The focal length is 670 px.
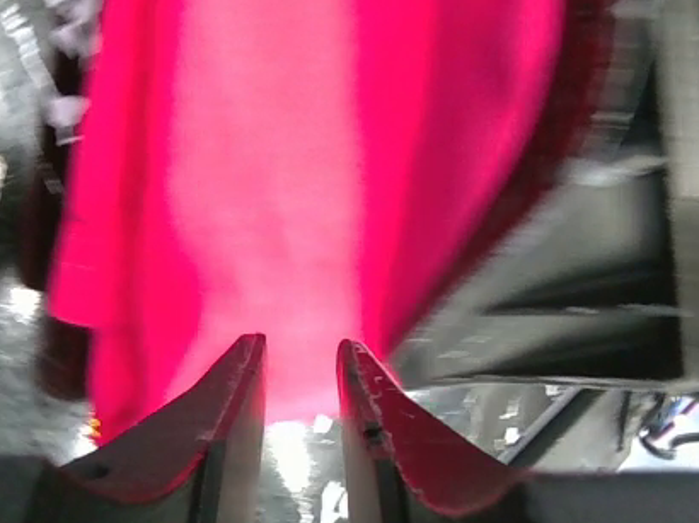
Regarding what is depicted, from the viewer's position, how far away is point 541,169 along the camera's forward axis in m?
0.157

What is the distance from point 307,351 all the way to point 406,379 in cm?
2.9

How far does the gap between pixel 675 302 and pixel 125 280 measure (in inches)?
5.12

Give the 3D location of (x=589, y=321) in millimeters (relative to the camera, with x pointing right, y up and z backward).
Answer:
(62, -15, -175)

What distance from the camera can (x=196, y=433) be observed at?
8.9 centimetres

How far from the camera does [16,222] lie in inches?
5.71

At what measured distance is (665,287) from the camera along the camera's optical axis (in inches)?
6.36

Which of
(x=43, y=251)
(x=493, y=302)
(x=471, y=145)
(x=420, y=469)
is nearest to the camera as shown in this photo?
(x=420, y=469)

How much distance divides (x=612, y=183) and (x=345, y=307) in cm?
8.2

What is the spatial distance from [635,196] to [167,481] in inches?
4.96

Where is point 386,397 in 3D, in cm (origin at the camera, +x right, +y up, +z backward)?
(0.6, -2.2, -10.6)

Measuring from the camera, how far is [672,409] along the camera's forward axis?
55.9 centimetres

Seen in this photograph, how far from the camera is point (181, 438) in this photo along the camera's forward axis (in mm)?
86

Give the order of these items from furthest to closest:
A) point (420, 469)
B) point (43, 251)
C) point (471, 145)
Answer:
point (471, 145)
point (43, 251)
point (420, 469)

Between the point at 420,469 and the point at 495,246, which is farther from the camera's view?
the point at 495,246

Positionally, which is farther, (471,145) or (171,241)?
(471,145)

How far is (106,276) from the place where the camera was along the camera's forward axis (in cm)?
15.6

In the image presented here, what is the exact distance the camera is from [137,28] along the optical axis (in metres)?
0.145

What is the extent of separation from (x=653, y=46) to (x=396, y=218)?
96mm

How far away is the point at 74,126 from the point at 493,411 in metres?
0.278

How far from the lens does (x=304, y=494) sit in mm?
261

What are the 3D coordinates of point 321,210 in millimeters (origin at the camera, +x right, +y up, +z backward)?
(-8, 14, -187)

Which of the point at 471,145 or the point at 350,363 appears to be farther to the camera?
the point at 471,145
